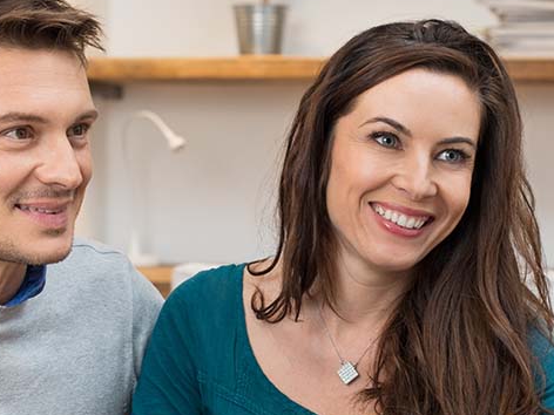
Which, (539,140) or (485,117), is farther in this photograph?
(539,140)

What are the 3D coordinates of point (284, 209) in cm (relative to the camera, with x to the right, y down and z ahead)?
(1, 0, 192)

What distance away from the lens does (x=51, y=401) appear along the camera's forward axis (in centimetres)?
174

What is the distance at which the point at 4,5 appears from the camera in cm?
169

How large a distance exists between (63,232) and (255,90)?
2.07 metres

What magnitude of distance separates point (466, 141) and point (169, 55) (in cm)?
200

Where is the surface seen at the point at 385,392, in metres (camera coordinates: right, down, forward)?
(0.14, 0.24, 1.77)

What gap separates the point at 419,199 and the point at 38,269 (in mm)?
503

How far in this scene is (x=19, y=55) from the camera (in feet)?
5.49

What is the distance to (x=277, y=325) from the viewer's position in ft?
6.14

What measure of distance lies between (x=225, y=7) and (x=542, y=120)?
0.91 metres

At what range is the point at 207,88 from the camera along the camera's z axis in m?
3.71

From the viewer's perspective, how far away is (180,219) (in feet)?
12.3

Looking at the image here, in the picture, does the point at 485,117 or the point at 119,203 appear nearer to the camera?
the point at 485,117

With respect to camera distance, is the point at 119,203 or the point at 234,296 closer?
the point at 234,296

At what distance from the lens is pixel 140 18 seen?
3.71 meters

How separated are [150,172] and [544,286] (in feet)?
6.60

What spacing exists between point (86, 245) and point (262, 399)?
14.1 inches

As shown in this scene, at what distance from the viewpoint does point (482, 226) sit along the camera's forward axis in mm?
1831

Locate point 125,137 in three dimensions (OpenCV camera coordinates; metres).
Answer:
(-0.42, -0.19, 3.74)

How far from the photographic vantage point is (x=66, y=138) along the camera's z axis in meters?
1.70
